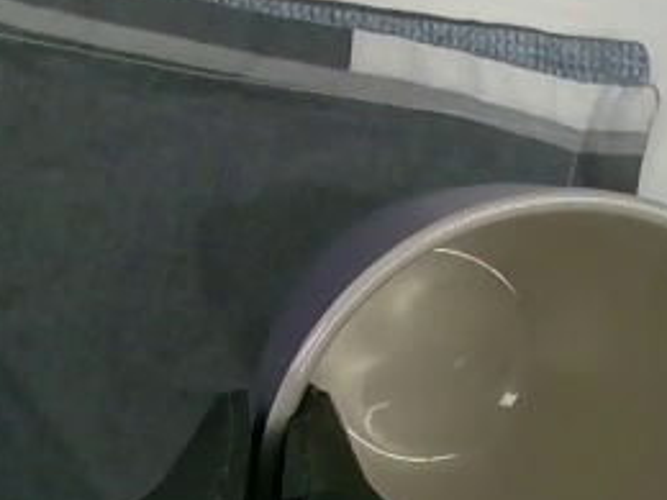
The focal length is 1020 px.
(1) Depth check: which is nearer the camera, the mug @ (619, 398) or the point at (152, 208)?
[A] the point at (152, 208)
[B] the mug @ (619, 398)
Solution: B
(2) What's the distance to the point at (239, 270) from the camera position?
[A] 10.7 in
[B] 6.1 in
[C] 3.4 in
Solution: A
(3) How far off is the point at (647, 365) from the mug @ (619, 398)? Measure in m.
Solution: 0.009 m
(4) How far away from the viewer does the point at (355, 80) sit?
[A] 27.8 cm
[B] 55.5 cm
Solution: A
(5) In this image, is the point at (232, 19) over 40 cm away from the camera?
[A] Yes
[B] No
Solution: B
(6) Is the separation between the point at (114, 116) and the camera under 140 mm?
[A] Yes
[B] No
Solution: B
